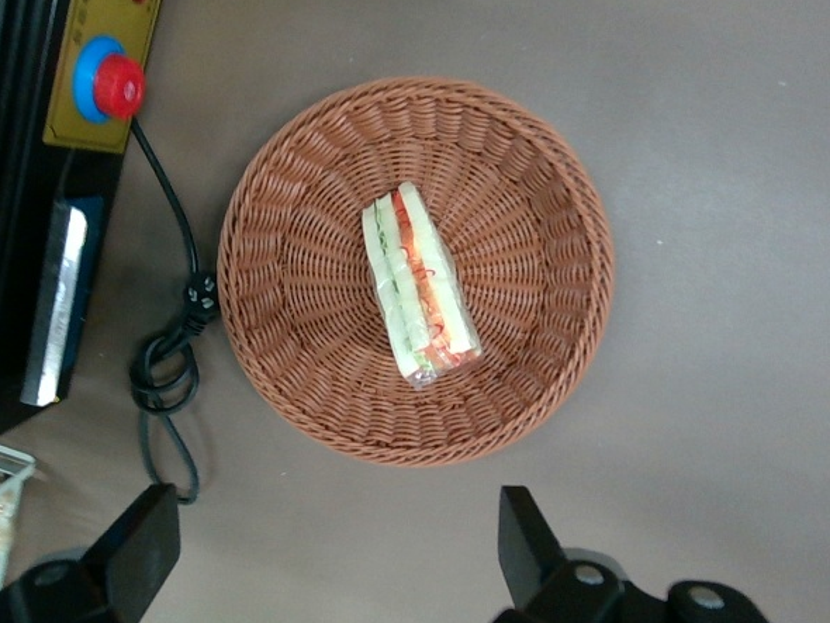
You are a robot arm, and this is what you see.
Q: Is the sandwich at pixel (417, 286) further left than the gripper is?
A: No.
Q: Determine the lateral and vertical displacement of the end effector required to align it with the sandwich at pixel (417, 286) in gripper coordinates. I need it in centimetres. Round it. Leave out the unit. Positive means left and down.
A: -4, -4
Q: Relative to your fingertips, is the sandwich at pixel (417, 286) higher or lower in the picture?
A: Higher.
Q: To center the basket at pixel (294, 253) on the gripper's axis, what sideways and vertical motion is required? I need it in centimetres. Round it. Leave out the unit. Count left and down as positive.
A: 6, -6
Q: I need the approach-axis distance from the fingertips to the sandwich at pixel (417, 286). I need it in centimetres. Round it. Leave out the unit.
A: 21
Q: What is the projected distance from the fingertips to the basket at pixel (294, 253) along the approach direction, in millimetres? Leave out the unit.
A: 297
